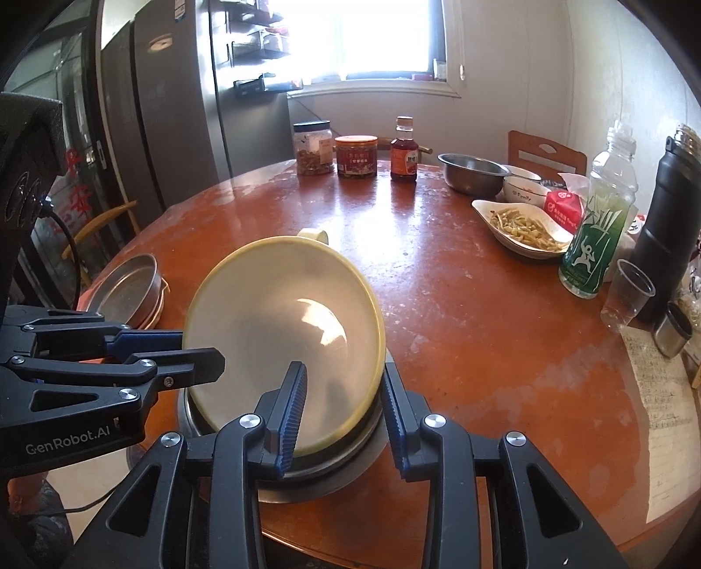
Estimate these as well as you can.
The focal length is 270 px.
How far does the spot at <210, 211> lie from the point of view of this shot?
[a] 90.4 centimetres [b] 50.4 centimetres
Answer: [b] 50.4 centimetres
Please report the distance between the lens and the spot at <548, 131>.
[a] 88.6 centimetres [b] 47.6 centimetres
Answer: [a] 88.6 centimetres
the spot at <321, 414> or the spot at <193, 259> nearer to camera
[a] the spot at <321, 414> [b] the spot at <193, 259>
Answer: [a] the spot at <321, 414>
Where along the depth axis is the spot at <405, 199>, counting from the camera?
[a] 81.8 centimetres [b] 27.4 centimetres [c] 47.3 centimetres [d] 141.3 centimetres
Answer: [c] 47.3 centimetres
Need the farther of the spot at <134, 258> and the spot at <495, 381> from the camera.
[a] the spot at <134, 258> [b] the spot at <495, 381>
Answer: [a] the spot at <134, 258>
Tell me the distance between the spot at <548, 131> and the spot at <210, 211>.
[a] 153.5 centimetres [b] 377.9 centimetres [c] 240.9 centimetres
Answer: [a] 153.5 centimetres
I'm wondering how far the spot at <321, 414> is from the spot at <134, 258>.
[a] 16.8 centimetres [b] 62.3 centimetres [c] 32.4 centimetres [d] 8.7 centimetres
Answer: [c] 32.4 centimetres
